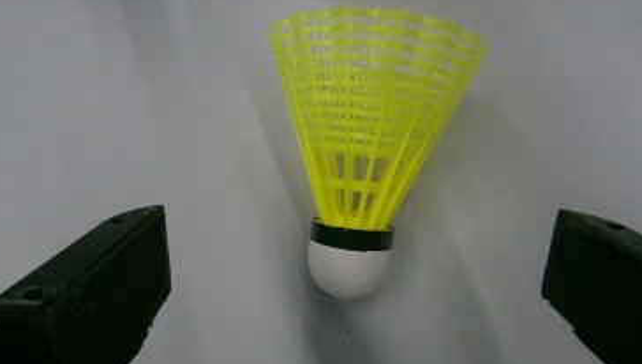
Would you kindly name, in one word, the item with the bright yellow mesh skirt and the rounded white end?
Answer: Shuttlecock
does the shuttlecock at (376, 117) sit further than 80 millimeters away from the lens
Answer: Yes.
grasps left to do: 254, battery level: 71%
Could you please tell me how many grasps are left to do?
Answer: 254 grasps
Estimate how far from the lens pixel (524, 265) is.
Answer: 129 millimeters.
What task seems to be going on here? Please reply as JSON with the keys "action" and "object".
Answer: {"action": "pick up", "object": "shuttlecock"}
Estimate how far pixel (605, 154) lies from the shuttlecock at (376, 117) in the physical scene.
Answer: 90 millimeters.
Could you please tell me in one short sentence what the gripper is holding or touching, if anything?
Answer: The gripper does not appear to be holding or touching anything.
